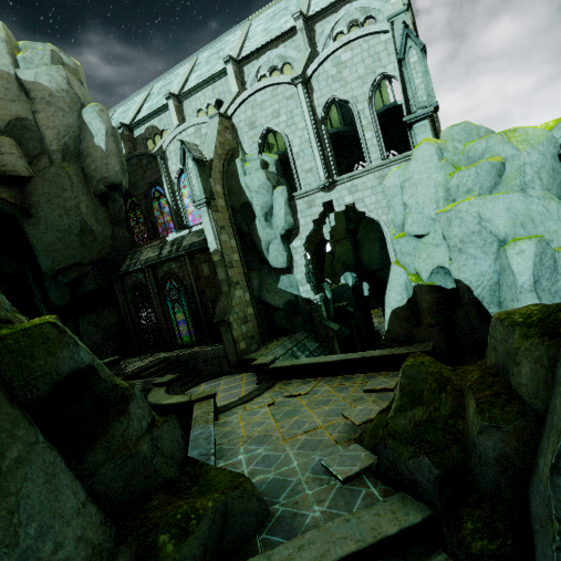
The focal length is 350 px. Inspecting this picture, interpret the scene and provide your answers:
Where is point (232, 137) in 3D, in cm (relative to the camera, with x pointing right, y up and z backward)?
(-309, 945, -2347)

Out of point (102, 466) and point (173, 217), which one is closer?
point (102, 466)

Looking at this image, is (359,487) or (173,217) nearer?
(359,487)

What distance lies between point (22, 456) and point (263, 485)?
5.27m

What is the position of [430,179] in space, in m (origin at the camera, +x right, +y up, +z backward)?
(5.73, 3.83, -13.21)

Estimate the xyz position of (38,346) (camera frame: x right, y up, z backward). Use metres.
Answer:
(-4.30, -1.17, -6.48)

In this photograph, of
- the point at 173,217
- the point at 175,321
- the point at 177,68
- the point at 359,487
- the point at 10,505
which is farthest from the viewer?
the point at 177,68

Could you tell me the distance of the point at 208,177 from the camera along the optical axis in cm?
2021

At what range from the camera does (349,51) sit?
1945cm

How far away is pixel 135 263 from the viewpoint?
2437 centimetres

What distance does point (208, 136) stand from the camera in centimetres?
2226

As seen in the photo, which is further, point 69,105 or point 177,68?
point 177,68

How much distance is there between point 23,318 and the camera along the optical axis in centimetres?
823

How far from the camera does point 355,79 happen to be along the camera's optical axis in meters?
19.5

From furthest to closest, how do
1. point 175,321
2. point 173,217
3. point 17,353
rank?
point 173,217 > point 175,321 > point 17,353

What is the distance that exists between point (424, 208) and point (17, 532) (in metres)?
13.9

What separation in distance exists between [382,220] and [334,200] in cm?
309

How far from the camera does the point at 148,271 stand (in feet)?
76.1

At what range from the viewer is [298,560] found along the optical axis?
5.88m

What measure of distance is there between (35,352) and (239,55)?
2754 cm

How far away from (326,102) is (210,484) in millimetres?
19784

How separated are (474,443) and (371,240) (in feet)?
95.3

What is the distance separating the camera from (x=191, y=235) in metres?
22.4
